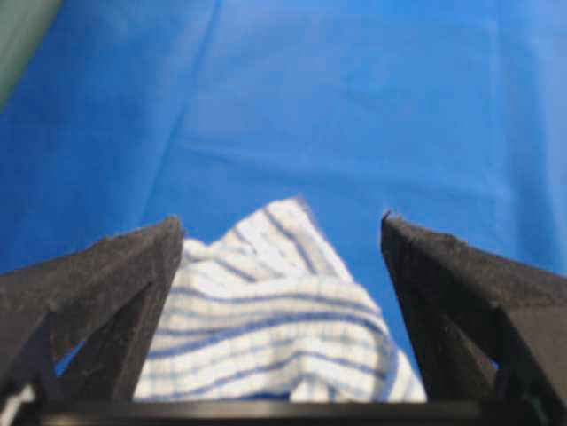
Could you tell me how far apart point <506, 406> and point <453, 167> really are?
39.0 centimetres
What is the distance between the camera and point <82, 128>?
50.1 centimetres
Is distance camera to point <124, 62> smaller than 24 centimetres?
nope
